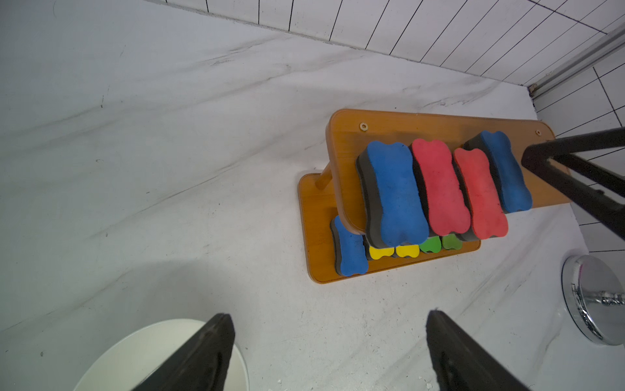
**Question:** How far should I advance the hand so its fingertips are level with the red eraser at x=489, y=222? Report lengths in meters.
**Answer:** 0.079 meters

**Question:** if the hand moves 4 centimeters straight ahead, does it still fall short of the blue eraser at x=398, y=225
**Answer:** Yes

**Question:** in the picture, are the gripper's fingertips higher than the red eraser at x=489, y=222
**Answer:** No

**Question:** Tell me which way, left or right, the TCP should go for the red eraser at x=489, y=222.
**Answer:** Right

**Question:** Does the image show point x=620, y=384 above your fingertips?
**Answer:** No

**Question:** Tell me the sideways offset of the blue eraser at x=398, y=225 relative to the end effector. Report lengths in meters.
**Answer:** Right 0.048 meters

